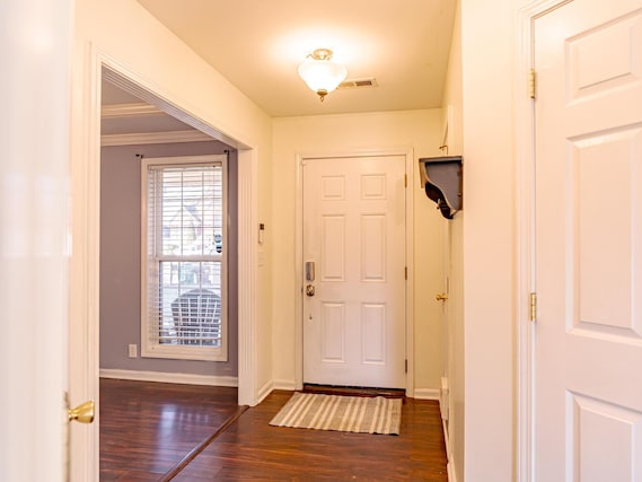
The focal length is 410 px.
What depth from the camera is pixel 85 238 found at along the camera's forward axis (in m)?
1.73

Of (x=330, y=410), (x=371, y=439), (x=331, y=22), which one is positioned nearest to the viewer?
(x=331, y=22)

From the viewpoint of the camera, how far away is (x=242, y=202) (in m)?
3.40

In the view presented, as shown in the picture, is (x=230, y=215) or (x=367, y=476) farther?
(x=230, y=215)

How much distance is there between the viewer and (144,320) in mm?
4128

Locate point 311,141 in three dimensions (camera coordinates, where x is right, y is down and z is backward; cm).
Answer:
(-8, -92, -385)

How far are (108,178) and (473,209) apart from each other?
12.6 feet

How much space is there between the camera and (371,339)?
3707 mm

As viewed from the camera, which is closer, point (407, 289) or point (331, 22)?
point (331, 22)

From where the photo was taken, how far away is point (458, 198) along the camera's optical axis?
169 cm

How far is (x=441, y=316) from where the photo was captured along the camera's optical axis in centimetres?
337

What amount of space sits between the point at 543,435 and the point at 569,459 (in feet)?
0.33

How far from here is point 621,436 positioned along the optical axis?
1215mm

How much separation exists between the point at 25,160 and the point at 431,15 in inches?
87.3

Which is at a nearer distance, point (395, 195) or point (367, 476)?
point (367, 476)

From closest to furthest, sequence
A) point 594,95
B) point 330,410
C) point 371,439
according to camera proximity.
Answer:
1. point 594,95
2. point 371,439
3. point 330,410

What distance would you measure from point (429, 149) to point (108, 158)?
318cm

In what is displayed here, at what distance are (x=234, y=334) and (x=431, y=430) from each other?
197 cm

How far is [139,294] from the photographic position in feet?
13.6

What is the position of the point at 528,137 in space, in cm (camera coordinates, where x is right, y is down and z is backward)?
(76, -38, -149)

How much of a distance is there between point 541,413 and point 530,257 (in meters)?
0.55

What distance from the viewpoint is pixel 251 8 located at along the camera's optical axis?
83.6 inches

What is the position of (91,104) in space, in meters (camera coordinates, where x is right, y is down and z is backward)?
(-0.95, -0.57, -1.75)
